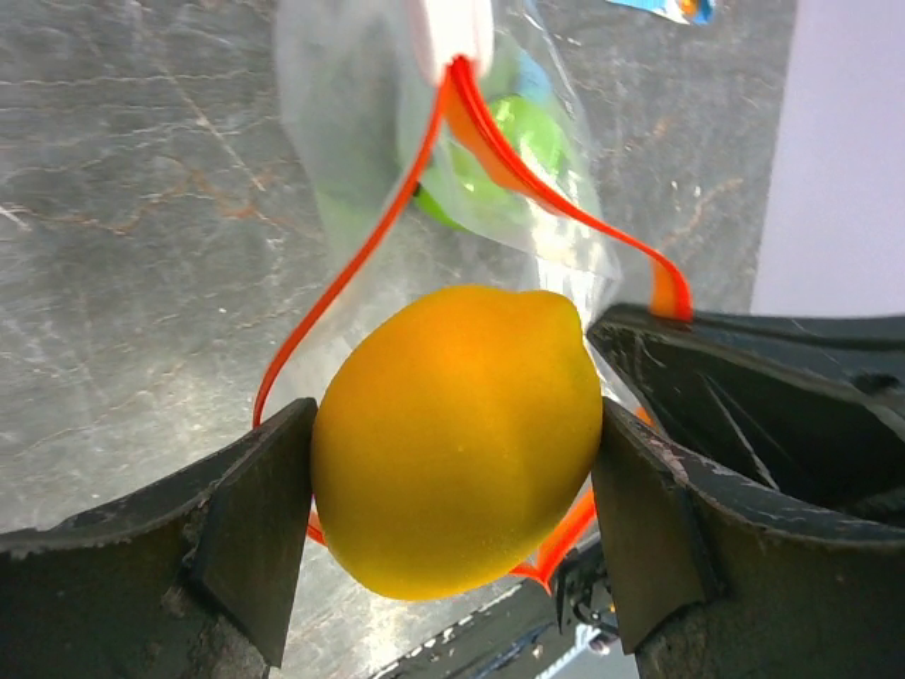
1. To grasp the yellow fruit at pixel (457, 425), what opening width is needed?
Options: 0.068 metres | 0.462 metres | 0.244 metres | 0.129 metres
0.068 metres
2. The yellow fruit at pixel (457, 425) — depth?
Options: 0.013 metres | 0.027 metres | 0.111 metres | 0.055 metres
0.111 metres
